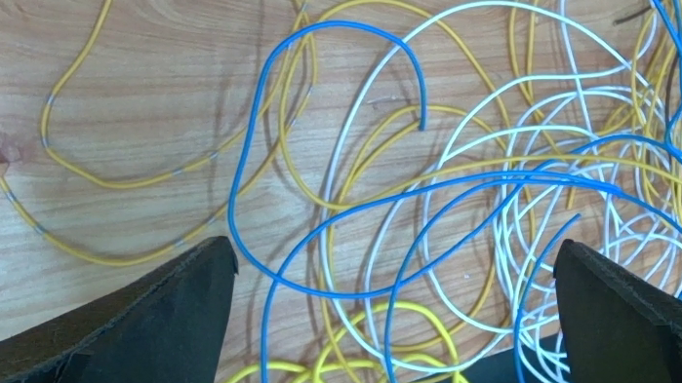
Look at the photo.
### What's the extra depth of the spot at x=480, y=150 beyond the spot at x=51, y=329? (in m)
It's 0.173m farther away.

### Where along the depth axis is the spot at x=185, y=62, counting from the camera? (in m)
0.223m from the camera.

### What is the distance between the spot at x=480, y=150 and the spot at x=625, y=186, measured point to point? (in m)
Straight line: 0.084m.

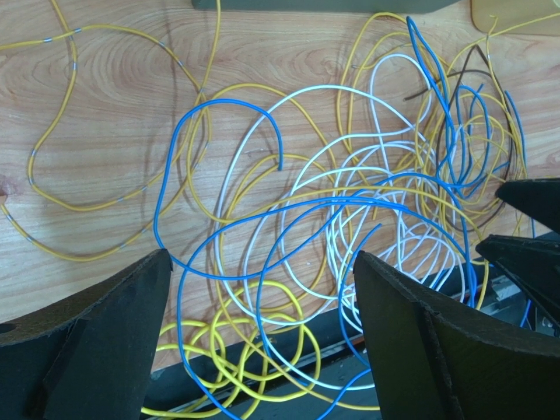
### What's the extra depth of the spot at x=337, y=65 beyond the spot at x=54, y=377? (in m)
It's 0.190m farther away.

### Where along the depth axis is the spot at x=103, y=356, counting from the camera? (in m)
0.085m from the camera.

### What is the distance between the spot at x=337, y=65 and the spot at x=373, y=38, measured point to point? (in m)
Straight line: 0.038m.

